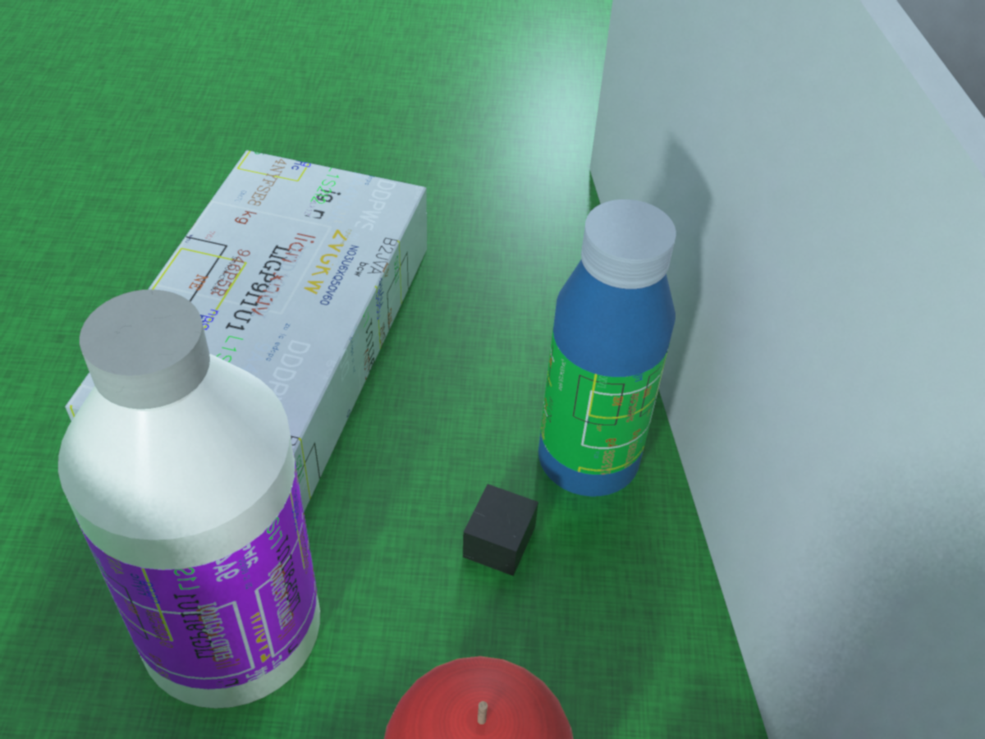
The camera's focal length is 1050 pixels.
* **the block at pixel (500, 530) minus the point at (771, 296) depth:** 6.2 centimetres.
* **the point at (634, 232) or the point at (849, 577) in front:** The point at (849, 577).
* **the bottle at pixel (190, 504) depth value:** 27.8 centimetres.
* **camera range to the point at (377, 304):** 44.9 centimetres.
